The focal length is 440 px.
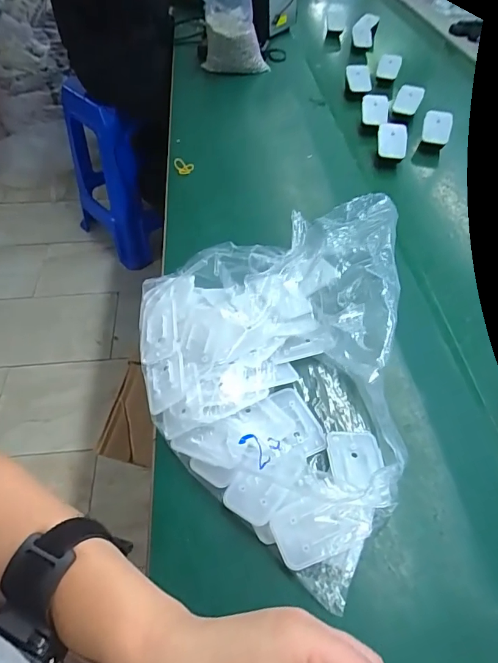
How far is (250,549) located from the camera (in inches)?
13.08

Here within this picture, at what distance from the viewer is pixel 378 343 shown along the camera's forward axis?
0.965 feet

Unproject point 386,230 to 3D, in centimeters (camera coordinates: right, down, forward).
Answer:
(12.3, -9.0, 39.2)

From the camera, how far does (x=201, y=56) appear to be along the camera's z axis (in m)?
0.86

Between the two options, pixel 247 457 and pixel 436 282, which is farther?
pixel 436 282

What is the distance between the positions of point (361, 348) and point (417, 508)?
14.9cm

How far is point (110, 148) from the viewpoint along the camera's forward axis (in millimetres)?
1245

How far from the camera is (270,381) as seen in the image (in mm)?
404

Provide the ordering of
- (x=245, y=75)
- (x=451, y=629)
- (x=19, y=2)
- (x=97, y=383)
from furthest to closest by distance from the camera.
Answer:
1. (x=19, y=2)
2. (x=97, y=383)
3. (x=245, y=75)
4. (x=451, y=629)

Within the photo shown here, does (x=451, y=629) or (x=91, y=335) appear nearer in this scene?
(x=451, y=629)

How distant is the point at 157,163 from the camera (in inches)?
50.93

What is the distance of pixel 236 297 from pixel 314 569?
0.26 meters

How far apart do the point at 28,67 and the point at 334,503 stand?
1878 millimetres

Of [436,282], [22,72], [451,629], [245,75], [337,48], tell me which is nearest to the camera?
[451,629]

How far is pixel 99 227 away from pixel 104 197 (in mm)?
162

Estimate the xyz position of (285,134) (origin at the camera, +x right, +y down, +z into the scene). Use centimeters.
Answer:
(5.8, -31.6, 70.0)

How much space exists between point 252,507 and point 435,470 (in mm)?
157

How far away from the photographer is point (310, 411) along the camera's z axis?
40.2cm

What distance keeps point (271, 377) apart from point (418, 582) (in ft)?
0.64

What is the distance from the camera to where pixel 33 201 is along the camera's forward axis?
174.7 cm

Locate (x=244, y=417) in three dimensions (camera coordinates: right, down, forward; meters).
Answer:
(-0.004, 0.076, 0.383)

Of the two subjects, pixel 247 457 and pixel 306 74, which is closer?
pixel 247 457

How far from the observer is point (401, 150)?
0.63 m
